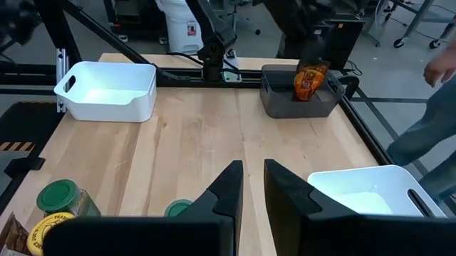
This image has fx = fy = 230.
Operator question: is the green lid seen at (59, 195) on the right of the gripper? Nope
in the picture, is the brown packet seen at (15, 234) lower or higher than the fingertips Lower
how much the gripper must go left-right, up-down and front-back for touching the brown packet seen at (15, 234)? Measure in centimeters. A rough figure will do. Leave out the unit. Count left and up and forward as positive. +26, -15, +11
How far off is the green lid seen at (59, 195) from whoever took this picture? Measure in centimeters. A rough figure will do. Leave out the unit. 29
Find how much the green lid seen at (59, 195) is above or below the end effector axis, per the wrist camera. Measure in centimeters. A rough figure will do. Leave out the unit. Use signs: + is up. -13
